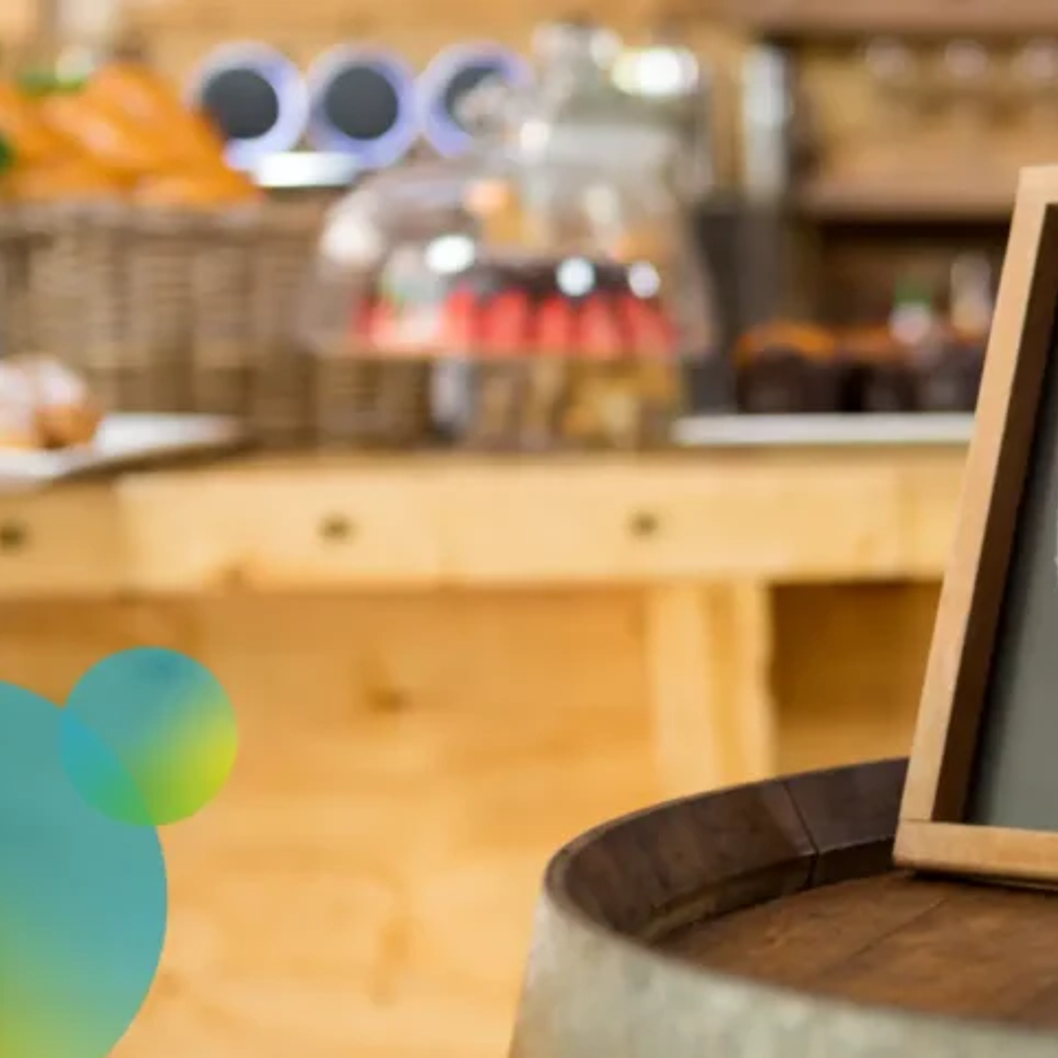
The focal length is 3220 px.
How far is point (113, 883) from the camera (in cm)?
257.6
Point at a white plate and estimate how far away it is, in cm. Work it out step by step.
Location: (824, 429)
Opposite edges: (672, 431), (975, 426)
Apparent size = √((975 − 672)² + (431 − 426)²) = 303 px
Real size ≈ 26.6 cm
Distance = focal length × real size ÷ apparent size = 3220 × 26.6 ÷ 303 = 282.7 cm
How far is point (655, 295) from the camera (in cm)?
265.8
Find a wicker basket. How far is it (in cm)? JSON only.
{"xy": [194, 319], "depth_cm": 279.3}
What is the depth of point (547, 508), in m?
2.36
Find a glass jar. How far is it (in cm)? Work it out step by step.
Location: (532, 266)
Opposite edges: (437, 387), (666, 108)
Apparent size = √((666 − 437)² + (387 − 108)²) = 361 px
Real size ≈ 30.1 cm
Distance = focal length × real size ÷ apparent size = 3220 × 30.1 ÷ 361 = 268.5 cm
